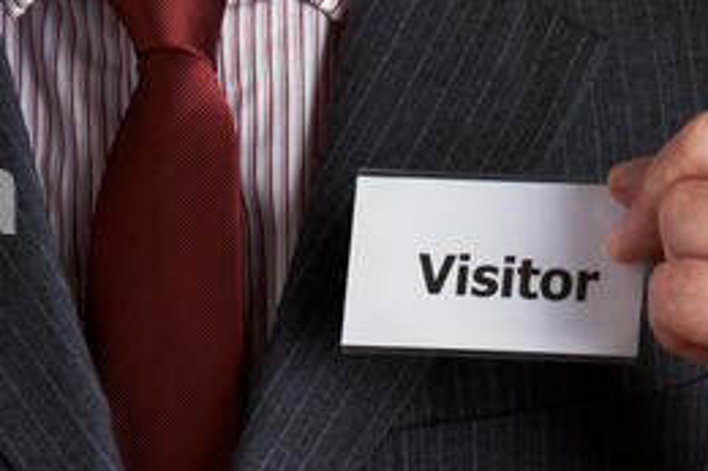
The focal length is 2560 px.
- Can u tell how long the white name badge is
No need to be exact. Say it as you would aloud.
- Eighty-nine millimetres.
